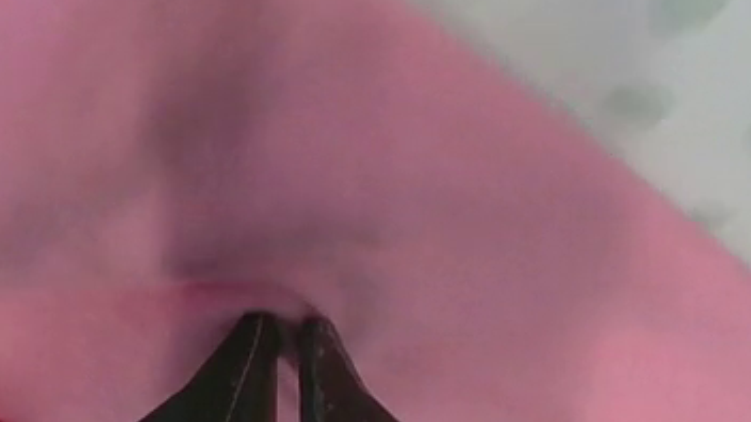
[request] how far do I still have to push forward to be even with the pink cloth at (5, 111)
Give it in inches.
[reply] 0.4 in
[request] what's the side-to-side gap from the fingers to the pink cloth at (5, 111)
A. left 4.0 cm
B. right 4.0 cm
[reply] A. left 4.0 cm
